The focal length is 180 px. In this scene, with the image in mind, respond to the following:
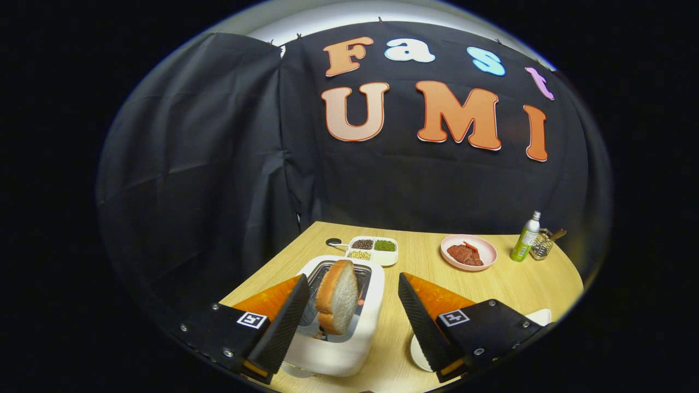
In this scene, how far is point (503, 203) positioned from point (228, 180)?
1219 mm

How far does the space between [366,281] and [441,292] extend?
13.8cm

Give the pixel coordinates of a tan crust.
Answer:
(337,297)

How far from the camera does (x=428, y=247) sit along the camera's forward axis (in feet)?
1.878

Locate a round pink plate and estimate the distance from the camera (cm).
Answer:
[468,251], 45.9 cm

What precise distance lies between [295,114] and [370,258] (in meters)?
0.853

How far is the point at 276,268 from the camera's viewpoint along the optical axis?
0.453 metres

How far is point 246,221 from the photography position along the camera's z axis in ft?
2.368

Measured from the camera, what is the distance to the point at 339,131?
0.777 m

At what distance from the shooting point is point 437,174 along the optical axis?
686mm

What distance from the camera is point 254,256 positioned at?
0.763 m

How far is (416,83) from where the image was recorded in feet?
1.802

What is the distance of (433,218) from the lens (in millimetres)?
759

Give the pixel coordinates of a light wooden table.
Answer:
(507, 284)

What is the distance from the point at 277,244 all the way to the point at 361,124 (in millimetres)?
808

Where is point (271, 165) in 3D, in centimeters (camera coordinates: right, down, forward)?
(-40.1, -21.5, 79.1)

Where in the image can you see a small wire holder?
(543, 246)

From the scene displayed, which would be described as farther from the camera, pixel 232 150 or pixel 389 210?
pixel 389 210

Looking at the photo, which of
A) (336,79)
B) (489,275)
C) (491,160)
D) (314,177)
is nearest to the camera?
(489,275)

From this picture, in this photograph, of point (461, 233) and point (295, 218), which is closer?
point (461, 233)

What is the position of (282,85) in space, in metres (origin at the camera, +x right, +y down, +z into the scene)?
(-0.394, -0.744, 0.713)
